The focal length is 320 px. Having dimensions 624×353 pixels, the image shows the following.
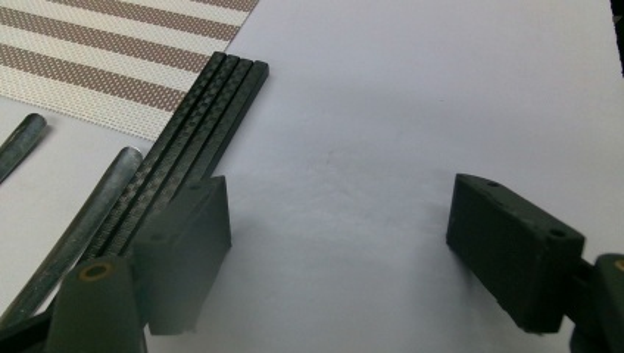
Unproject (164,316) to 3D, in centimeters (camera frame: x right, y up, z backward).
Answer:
(-3.0, -2.9, -6.4)

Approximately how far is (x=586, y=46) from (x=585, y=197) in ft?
0.28

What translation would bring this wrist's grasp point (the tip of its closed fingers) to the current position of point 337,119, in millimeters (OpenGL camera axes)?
(2, 29, -15)

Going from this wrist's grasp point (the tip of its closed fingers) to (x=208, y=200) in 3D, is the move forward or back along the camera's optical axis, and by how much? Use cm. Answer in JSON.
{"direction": "back", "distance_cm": 3.6}

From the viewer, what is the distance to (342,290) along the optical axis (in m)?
0.10

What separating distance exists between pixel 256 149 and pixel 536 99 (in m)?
0.12

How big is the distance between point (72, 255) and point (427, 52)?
0.523 feet

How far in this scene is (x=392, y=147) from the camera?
0.398ft

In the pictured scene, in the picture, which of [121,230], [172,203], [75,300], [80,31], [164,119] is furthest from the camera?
[80,31]

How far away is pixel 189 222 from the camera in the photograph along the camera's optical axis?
2.66 inches

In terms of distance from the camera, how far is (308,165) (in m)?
0.12

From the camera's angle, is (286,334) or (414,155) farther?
(414,155)

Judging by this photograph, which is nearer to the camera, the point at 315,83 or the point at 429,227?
the point at 429,227

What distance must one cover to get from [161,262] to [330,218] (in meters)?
0.06

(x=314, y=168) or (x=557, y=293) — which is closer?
(x=557, y=293)

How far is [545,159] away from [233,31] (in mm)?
144

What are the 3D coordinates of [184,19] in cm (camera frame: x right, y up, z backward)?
(-6.3, 7.7, -15.7)

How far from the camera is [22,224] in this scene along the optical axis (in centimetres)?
10.7

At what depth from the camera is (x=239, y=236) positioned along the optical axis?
10.5 centimetres

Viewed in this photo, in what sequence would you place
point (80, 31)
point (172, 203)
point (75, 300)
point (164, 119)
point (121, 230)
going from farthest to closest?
1. point (80, 31)
2. point (164, 119)
3. point (121, 230)
4. point (172, 203)
5. point (75, 300)

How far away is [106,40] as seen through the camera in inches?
5.91

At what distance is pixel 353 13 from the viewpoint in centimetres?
15.9

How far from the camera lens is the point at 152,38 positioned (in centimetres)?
15.0

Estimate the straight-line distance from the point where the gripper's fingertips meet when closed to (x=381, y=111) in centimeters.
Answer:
4.2

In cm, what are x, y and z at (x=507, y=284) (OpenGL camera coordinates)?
(4.2, -2.3, -6.8)

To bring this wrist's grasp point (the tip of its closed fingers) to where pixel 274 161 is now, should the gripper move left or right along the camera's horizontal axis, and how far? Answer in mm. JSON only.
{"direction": "left", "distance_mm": 22}

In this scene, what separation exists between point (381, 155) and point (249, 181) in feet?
0.16
